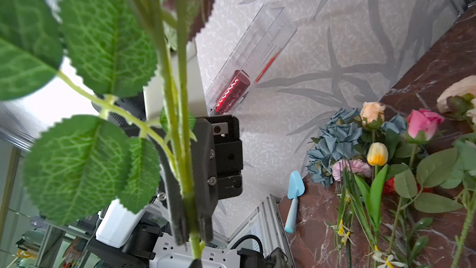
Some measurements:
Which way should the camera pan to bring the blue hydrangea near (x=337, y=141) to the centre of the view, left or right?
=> right
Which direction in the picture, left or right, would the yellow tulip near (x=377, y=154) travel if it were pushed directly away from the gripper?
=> right
